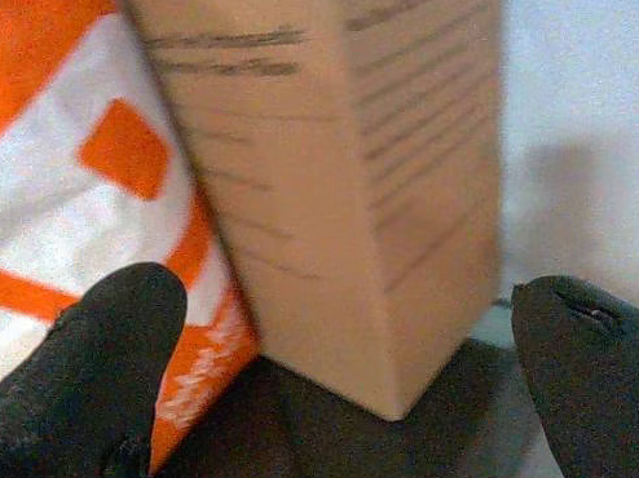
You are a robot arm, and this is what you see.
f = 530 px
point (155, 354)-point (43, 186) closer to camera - Point (155, 354).
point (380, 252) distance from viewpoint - 13.3 inches.
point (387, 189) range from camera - 12.7 inches.
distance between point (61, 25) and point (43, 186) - 3.3 inches.
